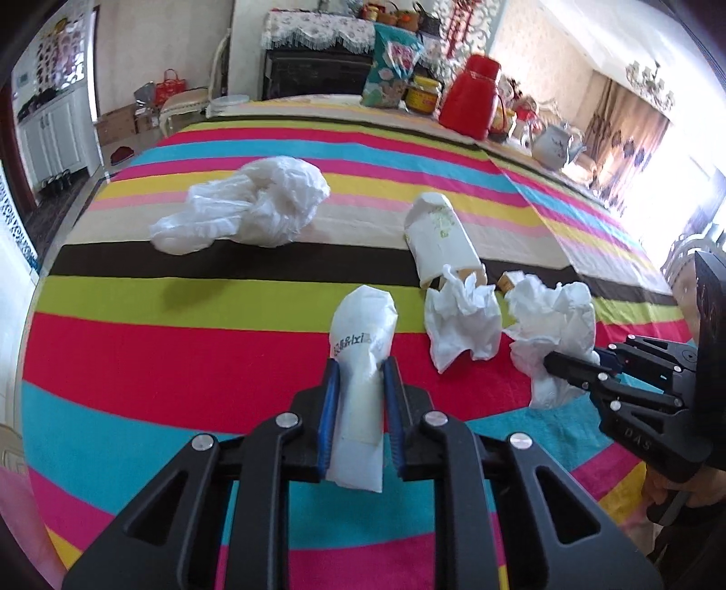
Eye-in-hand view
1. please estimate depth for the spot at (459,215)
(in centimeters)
~30.8 cm.
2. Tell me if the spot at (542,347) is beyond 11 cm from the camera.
Yep.
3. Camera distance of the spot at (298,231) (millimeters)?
~217 mm.
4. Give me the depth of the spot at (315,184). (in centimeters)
~19.9 cm.
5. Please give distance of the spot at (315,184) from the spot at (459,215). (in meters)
~0.186 m.
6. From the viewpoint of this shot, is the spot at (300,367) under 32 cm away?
Yep.
